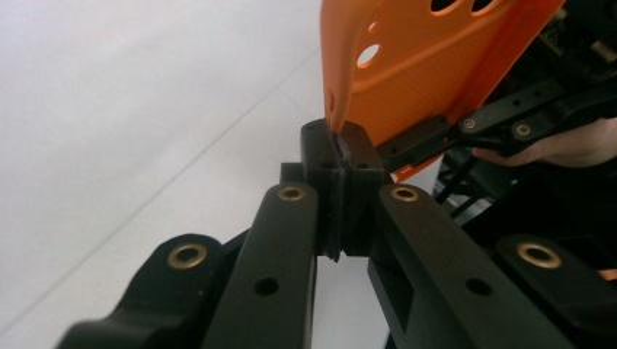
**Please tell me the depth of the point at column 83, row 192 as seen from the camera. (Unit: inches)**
7.4

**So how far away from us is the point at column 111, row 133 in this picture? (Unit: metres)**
0.211

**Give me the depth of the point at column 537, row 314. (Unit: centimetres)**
4.8

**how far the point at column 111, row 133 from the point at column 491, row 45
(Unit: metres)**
0.223

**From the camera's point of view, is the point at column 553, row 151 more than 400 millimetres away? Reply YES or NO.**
NO.

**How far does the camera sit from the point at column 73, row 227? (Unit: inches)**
7.0

